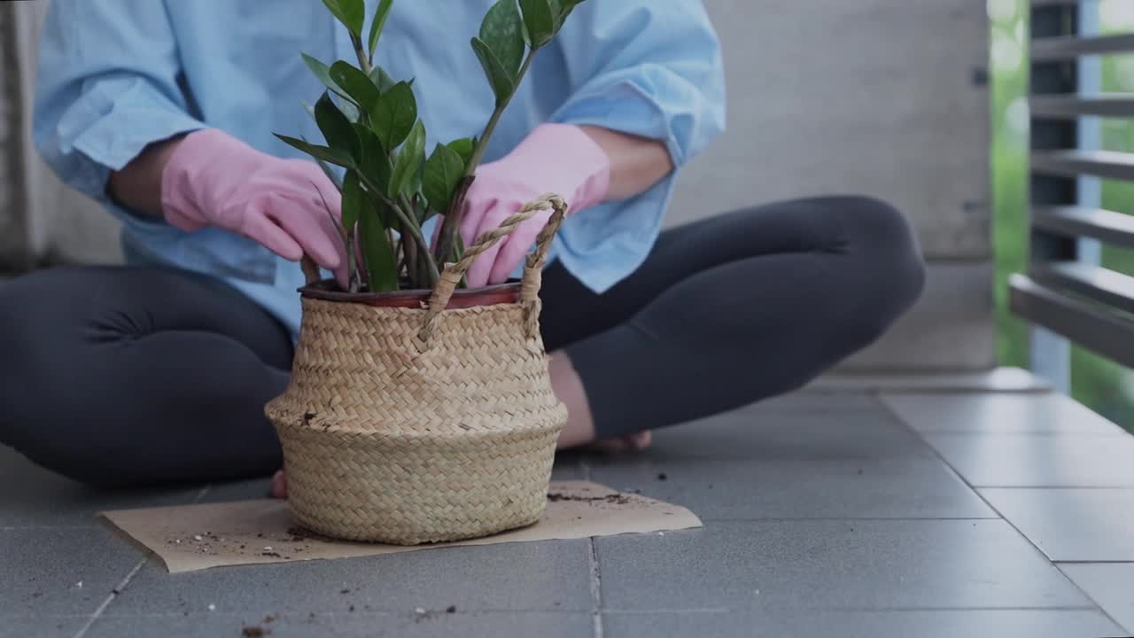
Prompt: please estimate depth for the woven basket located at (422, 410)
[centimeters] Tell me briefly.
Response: Its depth is about 171cm.

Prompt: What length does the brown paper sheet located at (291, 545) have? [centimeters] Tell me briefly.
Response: Roughly 51cm at its longest.

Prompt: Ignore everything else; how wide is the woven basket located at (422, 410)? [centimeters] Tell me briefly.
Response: My estimate is 26cm.

